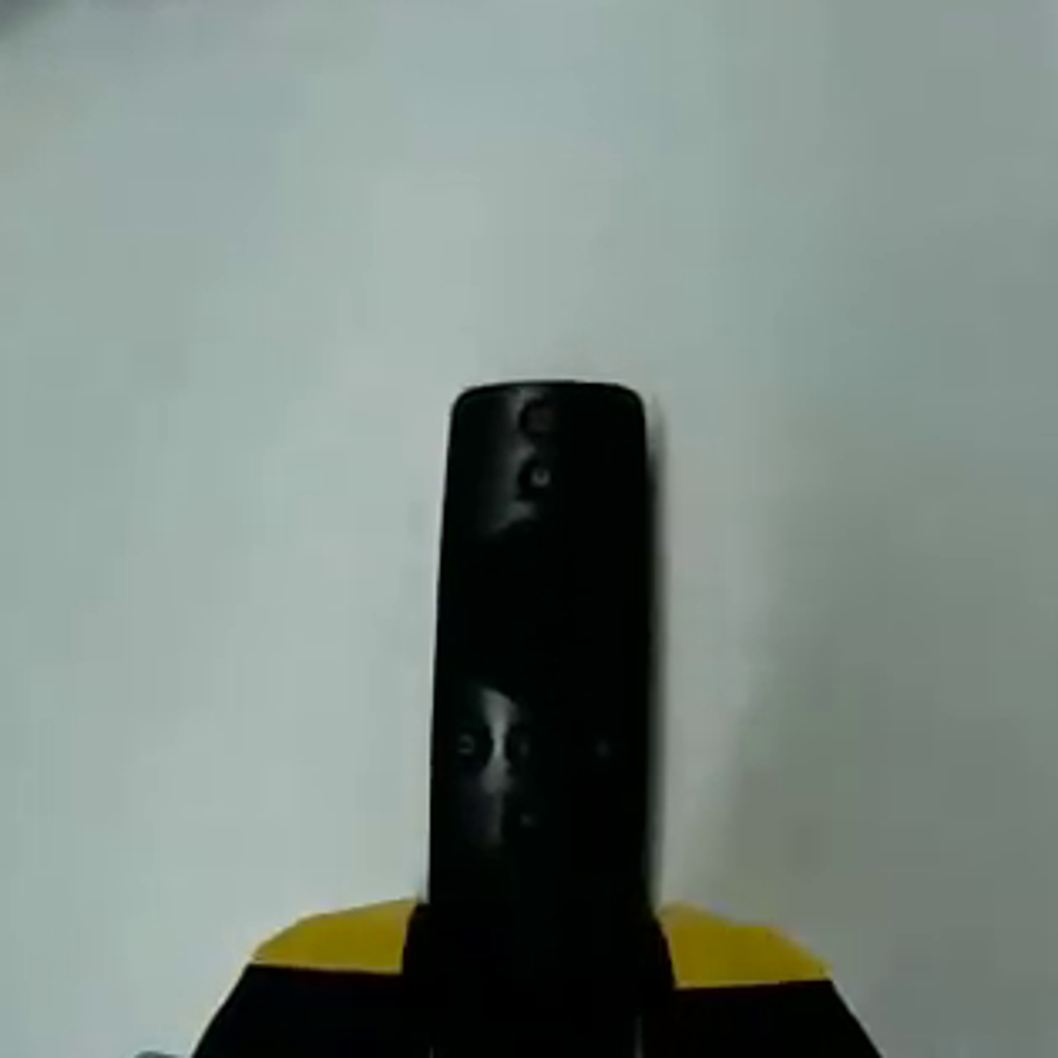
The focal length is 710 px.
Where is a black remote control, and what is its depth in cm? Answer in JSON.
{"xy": [535, 918], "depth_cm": 10.2}
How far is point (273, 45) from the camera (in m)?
0.185
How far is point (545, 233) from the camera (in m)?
0.159
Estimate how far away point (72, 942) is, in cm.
12.4
